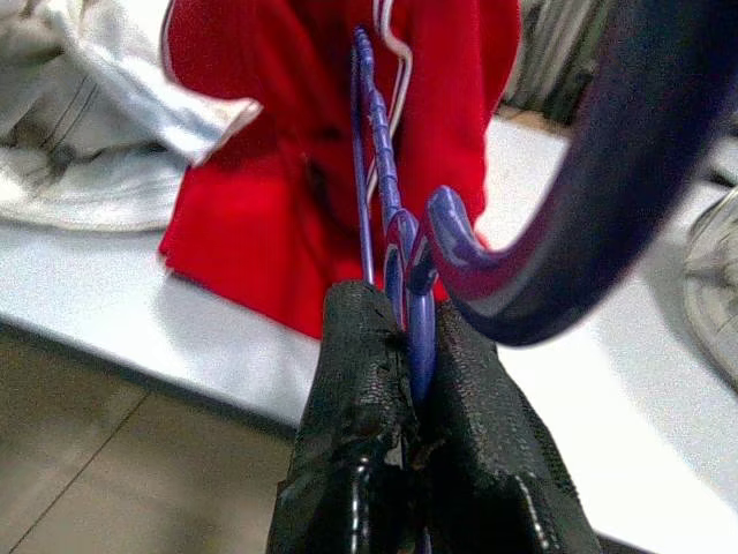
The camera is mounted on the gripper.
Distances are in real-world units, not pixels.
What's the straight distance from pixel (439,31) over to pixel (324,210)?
12.1 cm

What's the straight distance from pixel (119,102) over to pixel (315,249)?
12.7 cm

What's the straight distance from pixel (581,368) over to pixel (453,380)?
24.4 cm

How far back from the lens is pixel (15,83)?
24.5 cm

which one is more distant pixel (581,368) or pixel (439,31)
Pixel (581,368)

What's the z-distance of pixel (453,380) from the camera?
6.4 cm

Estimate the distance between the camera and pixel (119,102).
24.0 cm

